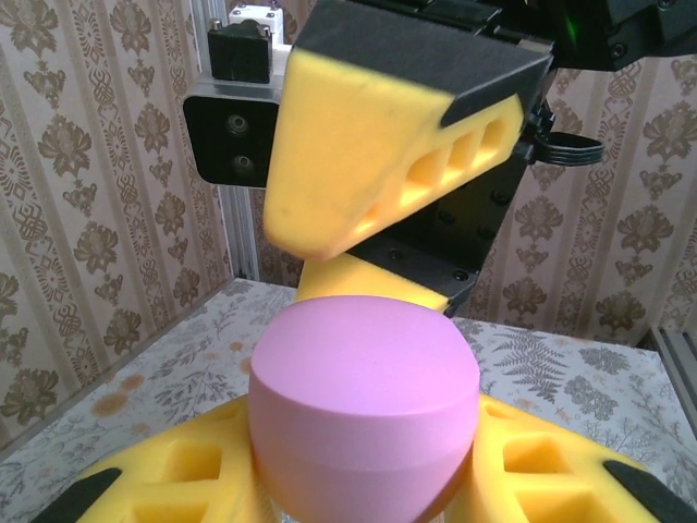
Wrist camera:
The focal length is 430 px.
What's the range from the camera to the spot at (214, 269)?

That's 818 millimetres.

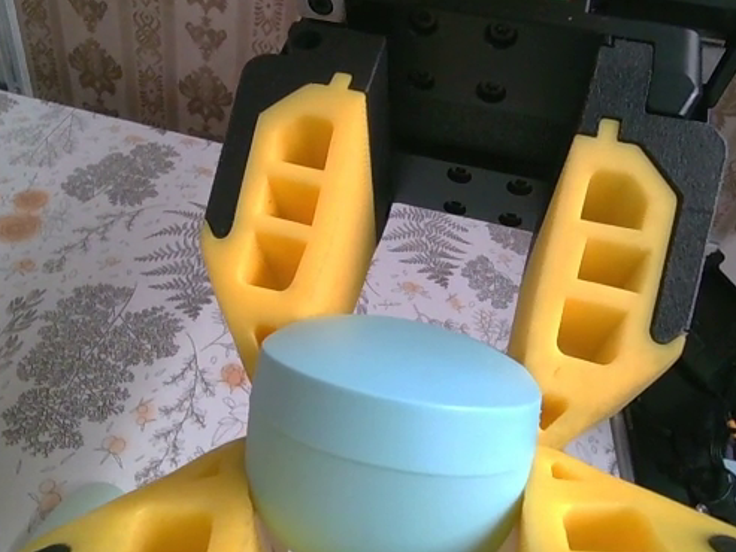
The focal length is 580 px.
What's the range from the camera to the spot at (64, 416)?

That's 391 millimetres.

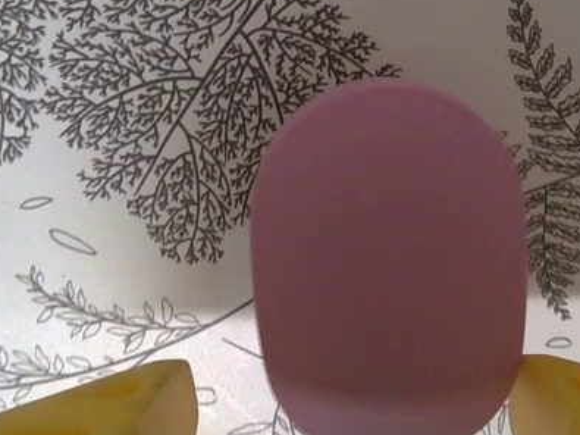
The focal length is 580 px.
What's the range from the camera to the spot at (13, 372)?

That's 120 millimetres.

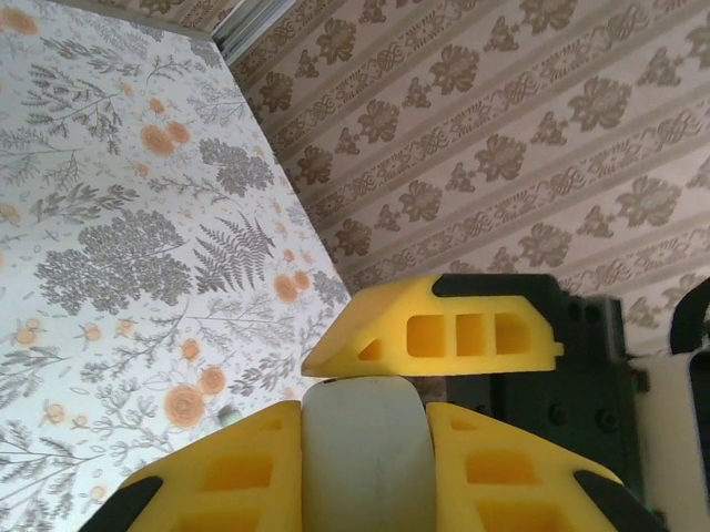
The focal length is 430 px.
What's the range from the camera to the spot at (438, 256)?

That's 690 millimetres.

